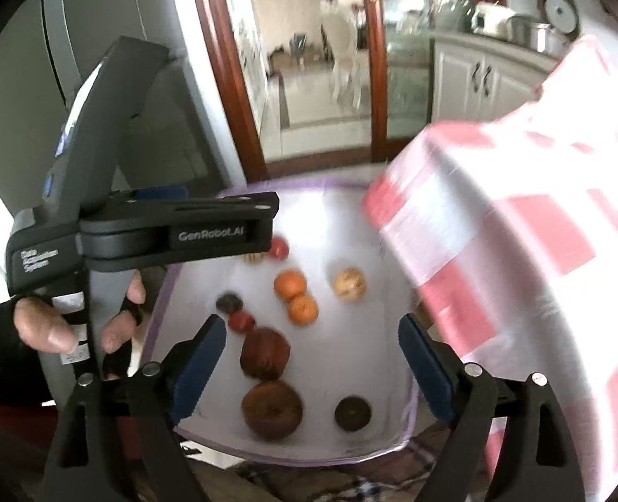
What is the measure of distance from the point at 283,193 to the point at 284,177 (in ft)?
3.681

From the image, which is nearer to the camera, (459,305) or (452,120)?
(459,305)

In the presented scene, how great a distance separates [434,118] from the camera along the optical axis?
3.674 ft

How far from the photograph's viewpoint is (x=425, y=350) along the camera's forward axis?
82 mm

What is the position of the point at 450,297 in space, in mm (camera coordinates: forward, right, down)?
(142, 90, 29)

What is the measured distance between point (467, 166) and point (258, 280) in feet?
1.074

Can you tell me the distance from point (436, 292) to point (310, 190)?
0.805 feet

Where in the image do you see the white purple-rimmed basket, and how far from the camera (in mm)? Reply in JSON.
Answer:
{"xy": [162, 303], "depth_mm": 243}

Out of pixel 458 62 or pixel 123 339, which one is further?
pixel 458 62

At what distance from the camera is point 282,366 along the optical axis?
269 mm

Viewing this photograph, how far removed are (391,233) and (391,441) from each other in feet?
0.519

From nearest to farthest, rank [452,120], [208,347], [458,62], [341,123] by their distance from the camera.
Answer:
[208,347]
[458,62]
[452,120]
[341,123]

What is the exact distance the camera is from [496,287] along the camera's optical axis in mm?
111

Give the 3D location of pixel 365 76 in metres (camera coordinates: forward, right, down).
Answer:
(1.873, 0.504, -1.593)

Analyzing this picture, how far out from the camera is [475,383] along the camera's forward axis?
2.36 inches

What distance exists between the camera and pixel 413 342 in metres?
0.091

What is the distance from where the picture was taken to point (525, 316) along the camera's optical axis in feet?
0.292

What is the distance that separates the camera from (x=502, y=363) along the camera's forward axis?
0.331 ft
